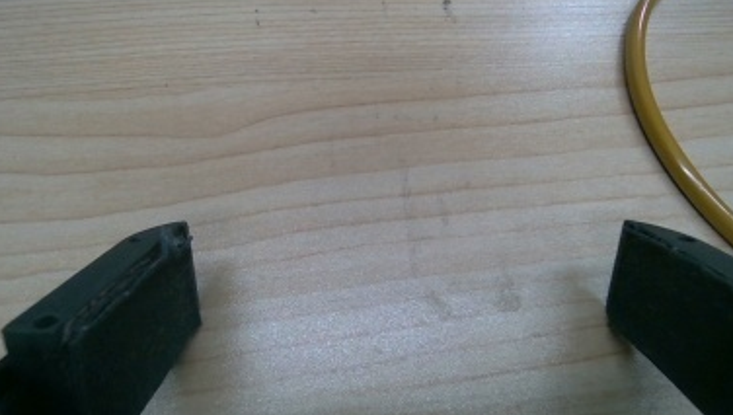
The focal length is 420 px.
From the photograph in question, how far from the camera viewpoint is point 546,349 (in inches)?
3.90

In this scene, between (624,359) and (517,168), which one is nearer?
(624,359)

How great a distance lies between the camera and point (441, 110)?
0.421ft

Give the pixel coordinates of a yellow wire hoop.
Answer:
(669, 141)

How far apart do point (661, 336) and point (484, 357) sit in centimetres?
3.7

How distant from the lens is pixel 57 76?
5.29 inches

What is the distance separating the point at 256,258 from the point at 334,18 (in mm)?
89

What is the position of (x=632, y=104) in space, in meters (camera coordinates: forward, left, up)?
(0.129, -0.080, 0.031)

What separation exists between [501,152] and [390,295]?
0.171 feet

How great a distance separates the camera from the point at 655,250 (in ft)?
0.240

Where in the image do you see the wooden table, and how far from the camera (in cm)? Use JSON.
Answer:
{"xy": [314, 125], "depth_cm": 12.6}

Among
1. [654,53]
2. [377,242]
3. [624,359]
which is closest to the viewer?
[624,359]

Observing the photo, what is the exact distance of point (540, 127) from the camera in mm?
126

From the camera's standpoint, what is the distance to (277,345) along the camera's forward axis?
0.099 metres

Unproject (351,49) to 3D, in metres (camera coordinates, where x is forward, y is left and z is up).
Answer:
(0.140, 0.005, 0.052)

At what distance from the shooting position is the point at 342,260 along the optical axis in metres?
0.108

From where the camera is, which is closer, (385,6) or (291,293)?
(291,293)

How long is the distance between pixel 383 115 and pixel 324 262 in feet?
0.159

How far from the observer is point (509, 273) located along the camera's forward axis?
107 millimetres
